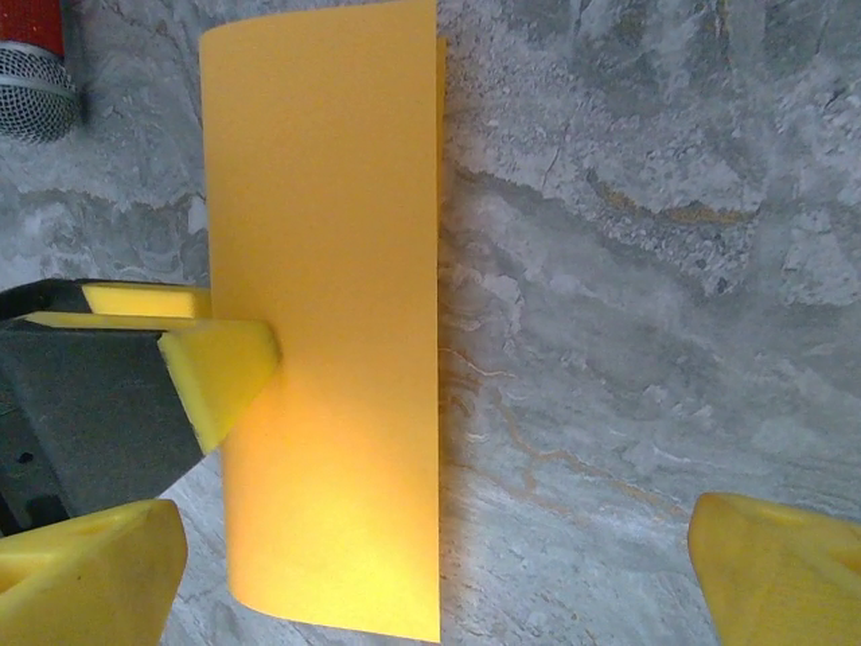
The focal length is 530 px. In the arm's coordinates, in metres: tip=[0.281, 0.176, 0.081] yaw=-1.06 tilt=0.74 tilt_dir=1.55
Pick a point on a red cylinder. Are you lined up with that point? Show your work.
Red cylinder: pixel (43, 26)
Spot straight below the gripper: (584, 430)
Error right in the image ≈ -0.290 m
Error up in the image ≈ 0.181 m
Image right, in the arm's axes = (cos(yaw), sin(yaw)) = (cos(-1.06), sin(-1.06)) = (0.489, -0.872)
Image up, in the arm's axes = (-sin(yaw), cos(yaw)) = (0.872, 0.489)
Move = error right × image right + error up × image up = -0.290 × (0.489, -0.872) + 0.181 × (0.872, 0.489) = (0.016, 0.341) m
Goal = tip + move = (0.281, 0.176) + (0.016, 0.341) = (0.297, 0.517) m
Distance to move = √(0.016² + 0.341²) = 0.341 m
Lined up (within 0.02 m)? 0.341 ≥ 0.02, so no
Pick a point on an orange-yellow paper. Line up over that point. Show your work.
Orange-yellow paper: pixel (320, 97)
Spot straight below the gripper: (584, 430)
Error right in the image ≈ -0.069 m
Error up in the image ≈ 0.096 m
Image right, in the arm's axes = (cos(yaw), sin(yaw)) = (cos(-1.06), sin(-1.06)) = (0.489, -0.872)
Image up, in the arm's axes = (-sin(yaw), cos(yaw)) = (0.872, 0.489)
Move = error right × image right + error up × image up = -0.069 × (0.489, -0.872) + 0.096 × (0.872, 0.489) = (0.050, 0.107) m
Goal = tip + move = (0.281, 0.176) + (0.050, 0.107) = (0.331, 0.283) m
Distance to move = √(0.050² + 0.107²) = 0.118 m
Already lined up (within 0.02 m)? 0.118 ≥ 0.02, so no
